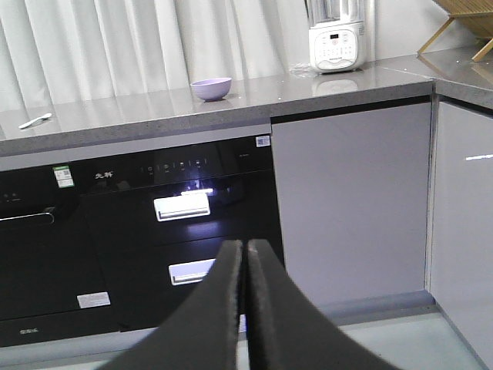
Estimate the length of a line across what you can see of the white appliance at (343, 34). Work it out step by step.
Physical size ≈ 19.1 cm
Edges: (309, 36), (363, 34)
Size in pixels = √((363 - 309)² + (36 - 34)²) = 54 px
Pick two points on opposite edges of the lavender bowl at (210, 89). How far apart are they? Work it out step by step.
Physical size ≈ 11.4 cm
Edges: (194, 92), (229, 87)
Size in pixels = √((229 - 194)² + (92 - 87)²) = 35 px
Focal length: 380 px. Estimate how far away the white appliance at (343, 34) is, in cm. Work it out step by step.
Distance from the camera = focal length · physical size / size in pixels = 380 · 19.1 / 54 = 134.4 cm
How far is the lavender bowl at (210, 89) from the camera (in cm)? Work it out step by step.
Distance from the camera = focal length · physical size / size in pixels = 380 · 11.4 / 35 = 123.8 cm
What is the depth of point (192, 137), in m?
1.105
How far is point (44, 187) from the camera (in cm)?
114.1
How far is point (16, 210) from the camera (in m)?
1.163
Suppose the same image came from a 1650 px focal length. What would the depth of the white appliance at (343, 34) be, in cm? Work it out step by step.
Distance from the camera = focal length · physical size / size in pixels = 1650 · 19.1 / 54 = 583.6 cm
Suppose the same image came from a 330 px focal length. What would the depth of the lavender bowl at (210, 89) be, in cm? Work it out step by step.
Distance from the camera = focal length · physical size / size in pixels = 330 · 11.4 / 35 = 107.5 cm
